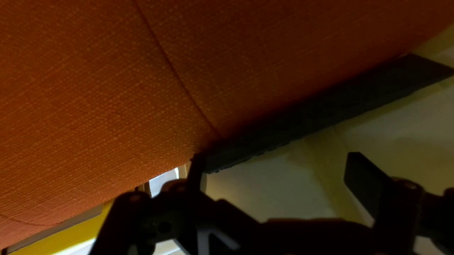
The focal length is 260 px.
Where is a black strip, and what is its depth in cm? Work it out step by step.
Position in the image: (319, 110)
Opposite edges: (316, 94), (329, 126)
Span in pixels = √((329 - 316)² + (126 - 94)²) = 35 px
True span ≈ 2.4 cm
Depth = focal length × true span / span in pixels = 260 × 2.4 / 35 = 17.8 cm
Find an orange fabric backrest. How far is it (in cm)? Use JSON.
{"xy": [142, 81], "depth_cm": 16.1}
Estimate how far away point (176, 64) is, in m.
0.16
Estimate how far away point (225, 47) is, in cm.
15.2
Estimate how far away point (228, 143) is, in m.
0.19
